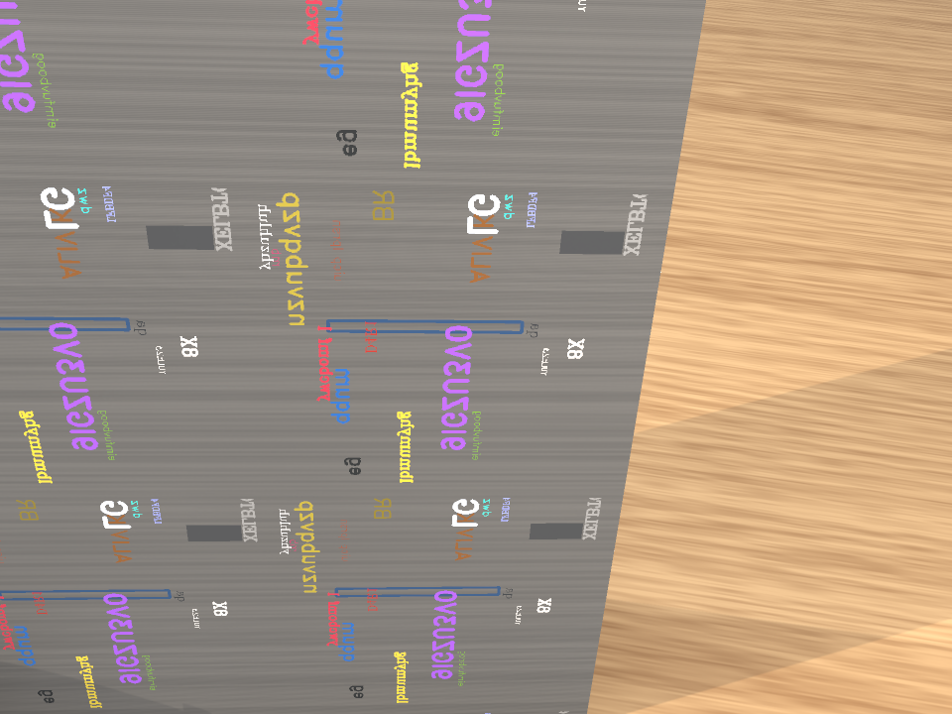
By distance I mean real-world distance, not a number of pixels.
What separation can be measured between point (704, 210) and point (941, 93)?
0.246m

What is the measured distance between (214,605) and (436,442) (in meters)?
0.085

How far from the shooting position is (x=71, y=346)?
28.0 cm

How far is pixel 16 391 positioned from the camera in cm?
28.7

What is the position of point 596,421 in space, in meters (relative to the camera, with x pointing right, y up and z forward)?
(0.030, -0.016, 0.303)

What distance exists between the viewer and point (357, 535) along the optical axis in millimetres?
322

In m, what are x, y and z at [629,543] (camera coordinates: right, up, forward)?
(0.056, -0.069, 0.443)

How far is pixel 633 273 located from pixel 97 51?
124mm

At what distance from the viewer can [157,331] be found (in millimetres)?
279

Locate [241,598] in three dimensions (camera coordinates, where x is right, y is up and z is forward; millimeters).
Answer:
(-65, -67, 335)

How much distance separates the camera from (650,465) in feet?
1.569

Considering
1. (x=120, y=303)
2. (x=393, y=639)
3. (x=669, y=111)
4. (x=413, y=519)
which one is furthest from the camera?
(x=393, y=639)

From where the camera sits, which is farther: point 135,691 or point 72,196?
point 135,691

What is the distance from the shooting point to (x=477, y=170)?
0.258 m

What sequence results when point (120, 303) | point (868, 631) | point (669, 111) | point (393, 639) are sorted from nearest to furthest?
point (669, 111) < point (120, 303) < point (393, 639) < point (868, 631)

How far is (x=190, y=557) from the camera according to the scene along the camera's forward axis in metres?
0.324

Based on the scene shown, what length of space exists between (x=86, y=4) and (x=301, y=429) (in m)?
0.114

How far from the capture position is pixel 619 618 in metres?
0.414

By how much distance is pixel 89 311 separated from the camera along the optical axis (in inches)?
10.80

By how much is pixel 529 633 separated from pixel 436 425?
8.4 cm

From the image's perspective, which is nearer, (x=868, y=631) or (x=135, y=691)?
(x=135, y=691)

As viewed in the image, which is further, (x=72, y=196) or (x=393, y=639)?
(x=393, y=639)

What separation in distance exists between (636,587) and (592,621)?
0.266ft
